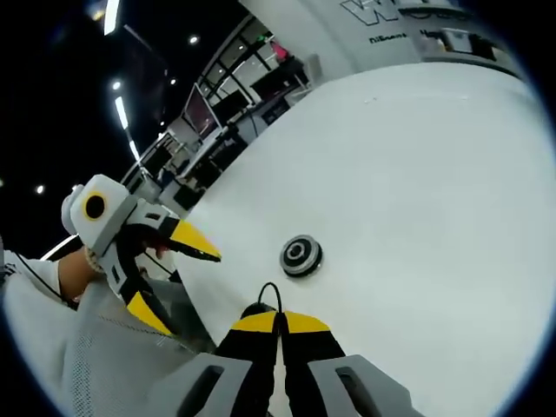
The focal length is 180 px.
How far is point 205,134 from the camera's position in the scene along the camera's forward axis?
2.517ft

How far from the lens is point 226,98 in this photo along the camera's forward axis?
2151 mm

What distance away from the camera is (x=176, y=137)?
169.27 inches

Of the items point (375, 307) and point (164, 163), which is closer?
point (375, 307)

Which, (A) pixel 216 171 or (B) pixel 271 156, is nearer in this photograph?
(B) pixel 271 156

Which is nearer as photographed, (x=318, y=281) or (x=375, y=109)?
(x=318, y=281)

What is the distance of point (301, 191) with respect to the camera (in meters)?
0.27

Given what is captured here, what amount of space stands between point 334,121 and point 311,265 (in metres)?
0.36

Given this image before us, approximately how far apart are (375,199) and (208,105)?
2.201ft

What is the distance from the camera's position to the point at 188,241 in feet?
0.43

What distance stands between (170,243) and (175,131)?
18.501 ft

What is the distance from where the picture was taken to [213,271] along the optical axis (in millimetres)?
275

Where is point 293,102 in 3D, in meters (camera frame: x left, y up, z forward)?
(-0.137, 1.251, 1.678)

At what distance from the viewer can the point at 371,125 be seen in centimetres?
28.2

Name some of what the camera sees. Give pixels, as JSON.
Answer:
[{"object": "ring", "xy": [268, 292]}]

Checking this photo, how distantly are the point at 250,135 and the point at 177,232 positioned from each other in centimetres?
203.9

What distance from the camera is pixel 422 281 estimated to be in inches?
4.21

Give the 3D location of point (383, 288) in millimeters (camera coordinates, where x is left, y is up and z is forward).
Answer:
(-84, -56, 125)
